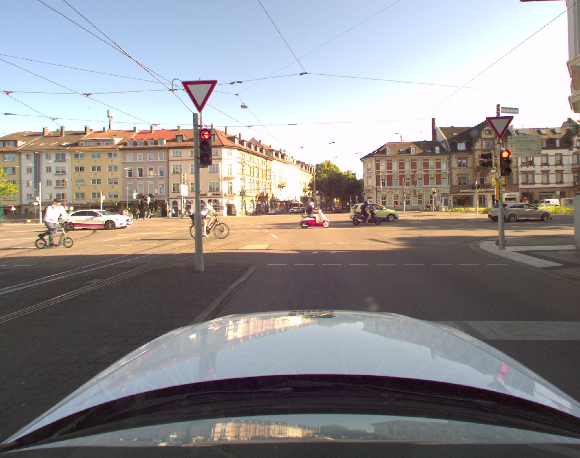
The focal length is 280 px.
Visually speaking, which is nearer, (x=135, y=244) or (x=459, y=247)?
(x=459, y=247)

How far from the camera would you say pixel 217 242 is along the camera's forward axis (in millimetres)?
11472

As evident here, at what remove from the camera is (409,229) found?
1550cm

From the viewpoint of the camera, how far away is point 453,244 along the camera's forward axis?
32.2ft

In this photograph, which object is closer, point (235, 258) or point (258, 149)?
point (235, 258)

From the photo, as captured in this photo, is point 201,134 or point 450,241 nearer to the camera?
point 201,134

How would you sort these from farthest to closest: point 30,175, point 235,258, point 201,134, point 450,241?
point 30,175 → point 450,241 → point 235,258 → point 201,134

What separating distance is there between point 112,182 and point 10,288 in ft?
211

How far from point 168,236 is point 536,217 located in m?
24.0

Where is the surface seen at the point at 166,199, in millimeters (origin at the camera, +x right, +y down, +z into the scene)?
(-25381, -6315, 59666)

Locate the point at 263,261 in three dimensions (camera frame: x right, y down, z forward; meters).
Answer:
(-0.66, 0.83, 7.54)

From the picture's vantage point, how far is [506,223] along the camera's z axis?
1744 centimetres

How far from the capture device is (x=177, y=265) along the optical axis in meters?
7.17

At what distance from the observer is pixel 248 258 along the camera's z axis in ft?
26.2

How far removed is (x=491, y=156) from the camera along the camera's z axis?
831 centimetres

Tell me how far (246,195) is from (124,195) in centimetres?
2476

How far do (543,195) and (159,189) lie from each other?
78.6m

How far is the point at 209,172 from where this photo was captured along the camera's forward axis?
58.6 metres

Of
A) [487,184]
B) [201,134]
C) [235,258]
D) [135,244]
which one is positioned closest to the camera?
[201,134]

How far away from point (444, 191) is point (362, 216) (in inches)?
1774

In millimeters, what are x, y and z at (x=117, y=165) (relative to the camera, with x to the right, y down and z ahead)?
(-35651, -13306, 59963)

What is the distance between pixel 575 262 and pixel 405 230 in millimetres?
8611

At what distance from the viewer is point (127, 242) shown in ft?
41.4
